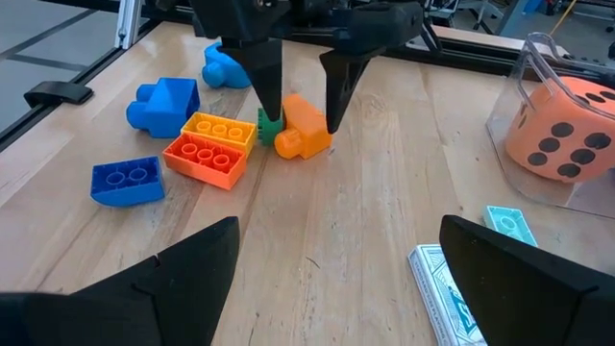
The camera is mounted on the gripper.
Would an arrow drawn from the gripper pointing toward the orange dotted die located at (560, 144) aim to the left or right?
=> Right
To crop this photo so the orange dotted die located at (560, 144) stays in but the blue brick located at (127, 181) is cut off, which side should I trim from, right or left?
=> Left
In the camera's view, which way, right or left, should the blue brick located at (127, 181) be pushed to move it toward the gripper?
=> Right
